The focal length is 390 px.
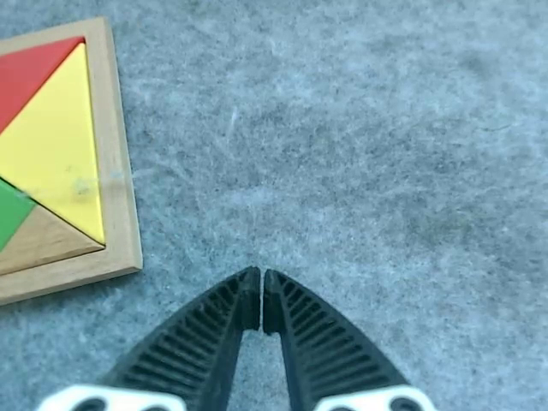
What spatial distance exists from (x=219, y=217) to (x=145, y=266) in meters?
0.03

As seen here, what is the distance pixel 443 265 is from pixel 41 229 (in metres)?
0.15

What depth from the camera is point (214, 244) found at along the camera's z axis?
15.2cm

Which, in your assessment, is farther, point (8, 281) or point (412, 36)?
point (412, 36)

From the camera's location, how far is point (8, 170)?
6.15 inches

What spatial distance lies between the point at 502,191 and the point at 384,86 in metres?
0.06

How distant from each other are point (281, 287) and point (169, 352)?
0.04 meters

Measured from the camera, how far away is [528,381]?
0.13m

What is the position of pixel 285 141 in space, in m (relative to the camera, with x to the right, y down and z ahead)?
(0.001, -0.027, 0.161)

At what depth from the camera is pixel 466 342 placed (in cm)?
13.7

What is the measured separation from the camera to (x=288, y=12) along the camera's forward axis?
0.18m

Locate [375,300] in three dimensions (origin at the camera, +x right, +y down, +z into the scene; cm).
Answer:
(3.4, 3.5, 14.3)

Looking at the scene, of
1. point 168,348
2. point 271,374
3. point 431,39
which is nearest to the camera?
point 168,348

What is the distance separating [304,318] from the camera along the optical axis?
0.10m

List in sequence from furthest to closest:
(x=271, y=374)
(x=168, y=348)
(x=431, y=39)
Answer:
(x=431, y=39) → (x=271, y=374) → (x=168, y=348)

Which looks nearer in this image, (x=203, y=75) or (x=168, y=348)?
(x=168, y=348)

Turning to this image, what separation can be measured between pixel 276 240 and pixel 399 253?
0.155 ft

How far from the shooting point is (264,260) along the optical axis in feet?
0.49

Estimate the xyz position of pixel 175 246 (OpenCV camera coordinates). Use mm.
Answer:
(-43, 16, 153)

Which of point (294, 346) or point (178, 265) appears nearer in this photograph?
point (294, 346)

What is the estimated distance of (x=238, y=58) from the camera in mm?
175

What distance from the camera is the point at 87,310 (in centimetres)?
14.7

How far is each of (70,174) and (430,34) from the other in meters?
0.16
